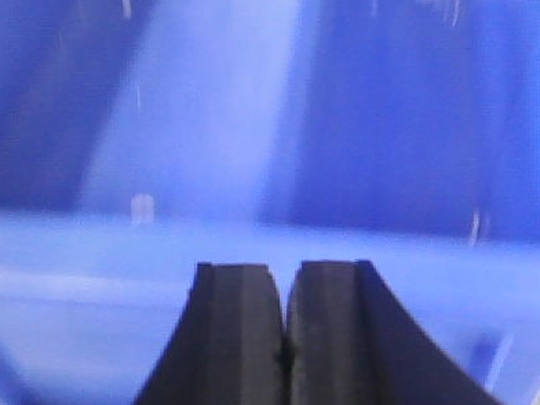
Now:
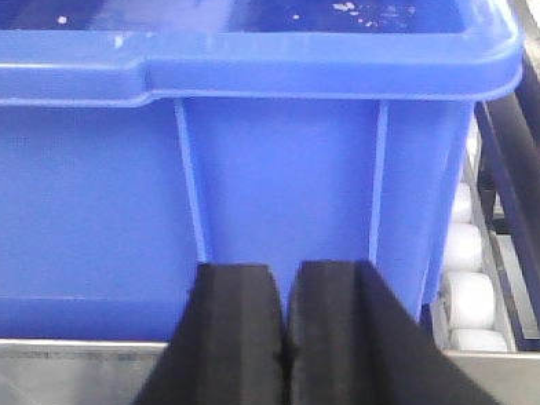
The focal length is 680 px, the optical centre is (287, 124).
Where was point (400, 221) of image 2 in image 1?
[503, 377]
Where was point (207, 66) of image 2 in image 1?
hidden
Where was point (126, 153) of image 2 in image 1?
hidden
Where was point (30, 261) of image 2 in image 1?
[108, 372]
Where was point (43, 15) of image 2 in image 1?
out of view
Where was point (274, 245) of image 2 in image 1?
hidden
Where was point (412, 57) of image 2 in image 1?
out of view
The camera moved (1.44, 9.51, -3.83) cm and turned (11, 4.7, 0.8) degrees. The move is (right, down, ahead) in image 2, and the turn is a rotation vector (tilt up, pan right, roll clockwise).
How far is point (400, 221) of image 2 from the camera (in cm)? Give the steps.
Match in image 1: (503, 377)
Lens distortion: small
Without the rotation = (503, 377) rotated by (-11, -4.7, -0.8) degrees = (465, 528)
Parallax in y = 528 - 221 = 307 px
Pixels from centre = 528 - 124 = 404 px
Depth = (focal length * move down - pixels from centre * move ahead) / parallax = (680 * 9.51 - 404 * (-3.83)) / 307 = (6466.8 - (-1547.32)) / 307 = 8014.12 / 307 = 26.1 cm
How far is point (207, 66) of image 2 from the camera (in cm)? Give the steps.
Match in image 1: hidden, so can't triangulate
Depth by eye: about 20.9 cm
